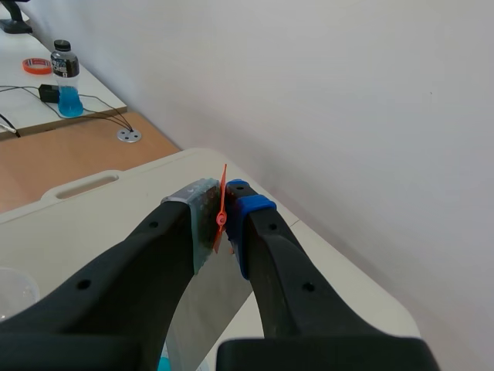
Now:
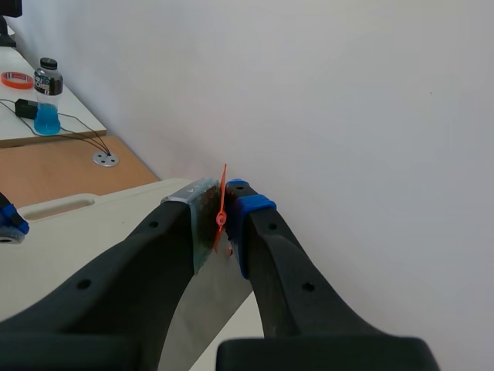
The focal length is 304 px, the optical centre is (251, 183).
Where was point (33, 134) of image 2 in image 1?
[59, 118]
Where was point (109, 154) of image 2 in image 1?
[131, 131]
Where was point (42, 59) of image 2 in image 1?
[55, 42]
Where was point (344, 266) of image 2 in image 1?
[371, 222]
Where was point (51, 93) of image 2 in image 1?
[69, 75]
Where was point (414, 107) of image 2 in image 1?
[440, 47]
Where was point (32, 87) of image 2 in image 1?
[52, 71]
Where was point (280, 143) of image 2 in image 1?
[297, 102]
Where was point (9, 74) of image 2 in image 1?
[30, 61]
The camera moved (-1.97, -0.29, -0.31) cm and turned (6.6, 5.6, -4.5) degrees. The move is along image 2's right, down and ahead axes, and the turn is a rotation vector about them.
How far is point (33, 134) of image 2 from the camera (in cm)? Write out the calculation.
In image 1: (59, 118)
Lens distortion: small
Corrected for the turn = (59, 118) rotated by (-6.6, -5.6, 4.5) degrees = (24, 134)
Disparity in x = 24 - 33 = -9 px, too small to triangulate
Estimated depth: about 87.2 cm
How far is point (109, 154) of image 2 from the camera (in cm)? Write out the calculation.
In image 1: (131, 131)
Lens distortion: small
Corrected for the turn = (131, 131) rotated by (-6.6, -5.6, 4.5) degrees = (101, 154)
Disparity in x = 101 - 109 = -8 px, too small to triangulate
Estimated depth: about 95.6 cm
